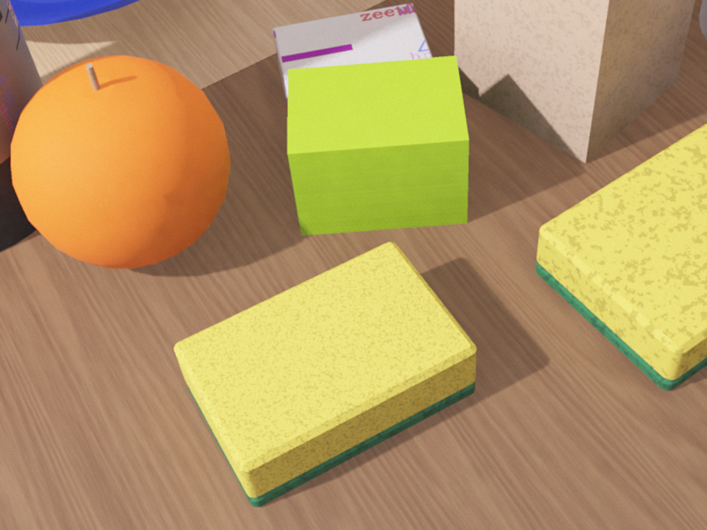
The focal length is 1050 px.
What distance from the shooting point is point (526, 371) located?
14.50 inches

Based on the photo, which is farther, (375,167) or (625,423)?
(375,167)

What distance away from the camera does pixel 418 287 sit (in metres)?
0.36

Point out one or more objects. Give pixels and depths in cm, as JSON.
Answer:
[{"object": "sponge", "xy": [326, 371], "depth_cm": 34.1}]

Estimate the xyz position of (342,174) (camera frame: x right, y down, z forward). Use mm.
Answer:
(-4, -33, 388)

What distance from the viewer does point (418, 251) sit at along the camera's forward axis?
406mm

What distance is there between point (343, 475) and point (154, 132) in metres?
0.13

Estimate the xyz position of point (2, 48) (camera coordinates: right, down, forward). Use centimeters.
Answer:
(-12.6, -7.8, 37.6)

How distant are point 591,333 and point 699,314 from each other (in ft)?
0.14

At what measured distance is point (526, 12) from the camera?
1.306ft

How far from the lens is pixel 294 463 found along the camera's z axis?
0.33m

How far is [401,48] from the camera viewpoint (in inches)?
17.41

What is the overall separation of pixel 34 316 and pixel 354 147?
0.14 m

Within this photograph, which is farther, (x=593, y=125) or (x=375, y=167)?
(x=593, y=125)

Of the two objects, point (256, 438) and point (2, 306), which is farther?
point (2, 306)

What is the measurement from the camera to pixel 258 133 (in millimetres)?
453

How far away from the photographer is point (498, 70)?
0.43 meters

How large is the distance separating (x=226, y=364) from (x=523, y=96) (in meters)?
0.17
